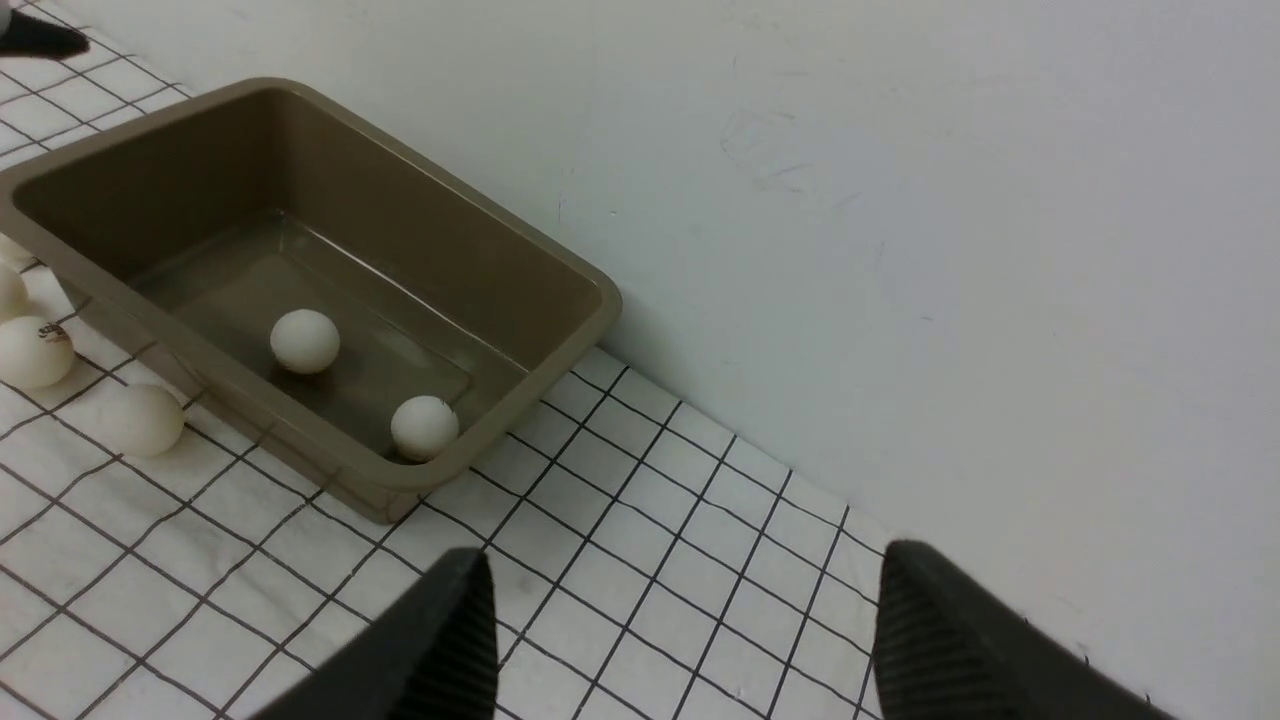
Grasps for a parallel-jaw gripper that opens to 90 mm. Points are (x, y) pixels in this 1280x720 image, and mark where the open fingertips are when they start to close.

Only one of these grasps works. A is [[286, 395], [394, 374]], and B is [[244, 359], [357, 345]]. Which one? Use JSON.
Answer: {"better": "B", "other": "slips"}

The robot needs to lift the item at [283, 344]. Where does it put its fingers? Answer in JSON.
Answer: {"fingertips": [[253, 355], [353, 363]]}

